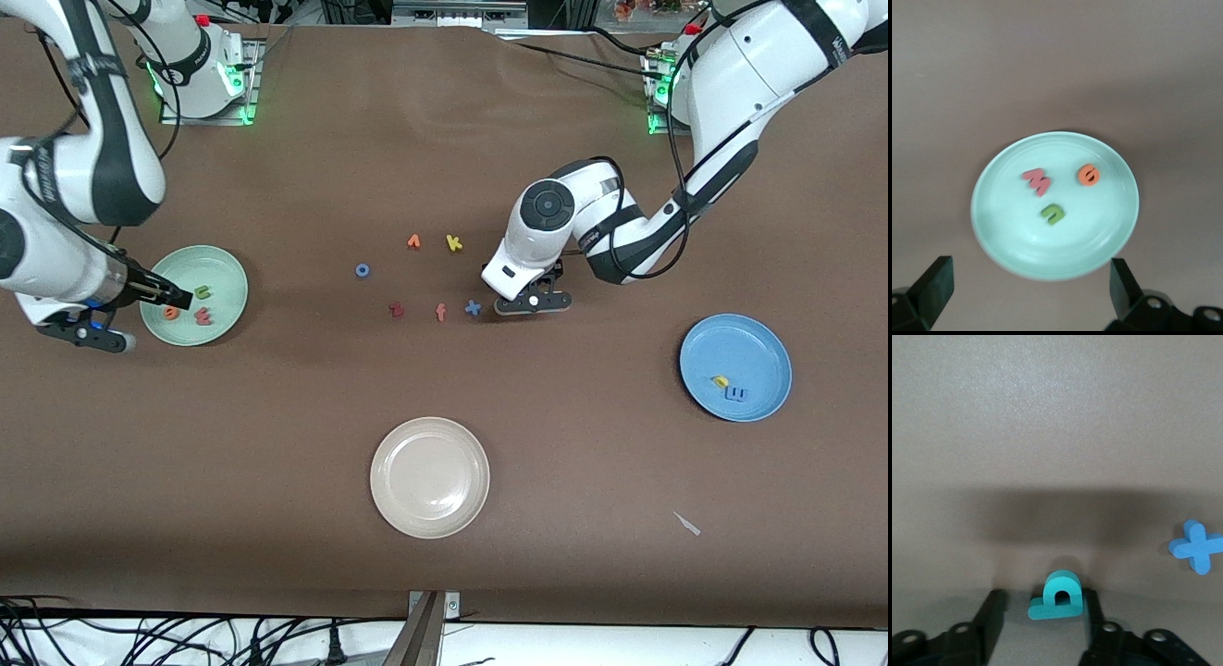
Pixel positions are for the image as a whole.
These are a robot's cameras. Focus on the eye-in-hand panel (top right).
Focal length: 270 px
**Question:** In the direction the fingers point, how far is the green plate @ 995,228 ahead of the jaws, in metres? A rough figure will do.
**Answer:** That'd be 0.17 metres.

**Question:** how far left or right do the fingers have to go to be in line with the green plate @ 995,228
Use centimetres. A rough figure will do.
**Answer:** Roughly 6 centimetres left.

